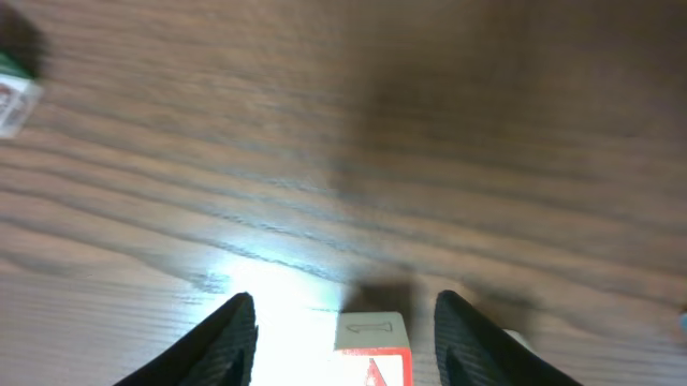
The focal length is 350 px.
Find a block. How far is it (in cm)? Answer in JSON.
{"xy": [374, 352], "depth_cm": 13.1}
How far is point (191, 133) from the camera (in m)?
0.156
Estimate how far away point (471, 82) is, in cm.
14.7
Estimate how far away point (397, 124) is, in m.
0.151
